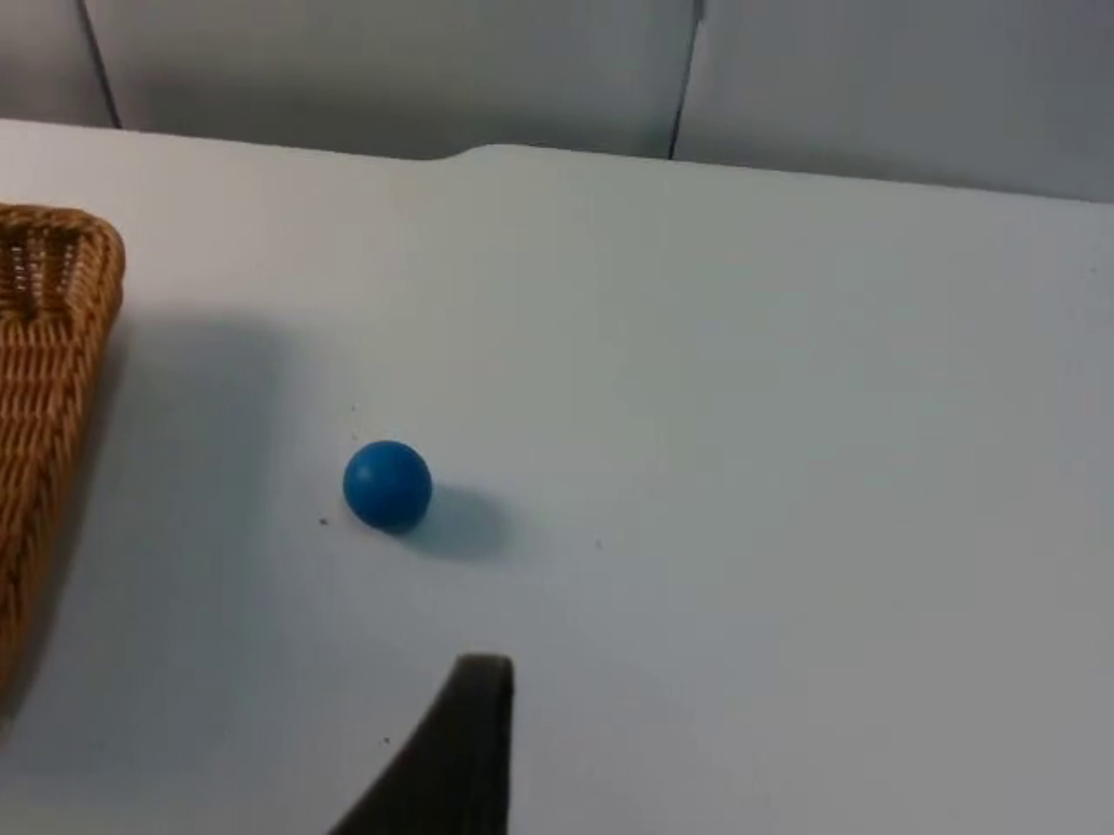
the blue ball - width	1.7 inches.
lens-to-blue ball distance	19.9 inches.
